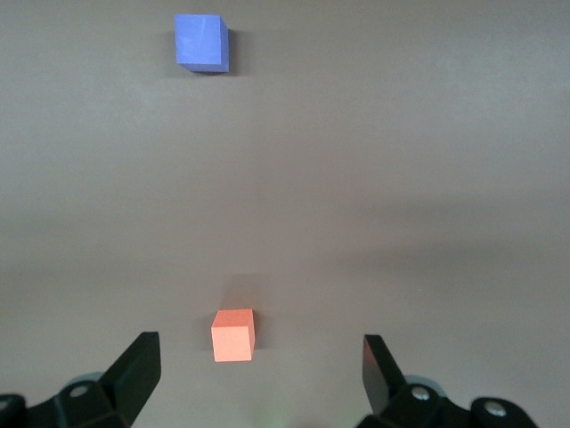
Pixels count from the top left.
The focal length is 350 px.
When the gripper slides sideways to push the orange block located at (234, 334), which side of the gripper trails, right or left, from the camera's view?

Right

Which way should the gripper move sideways to bump into the orange block located at (234, 334), left or right, from the camera's view?

Left

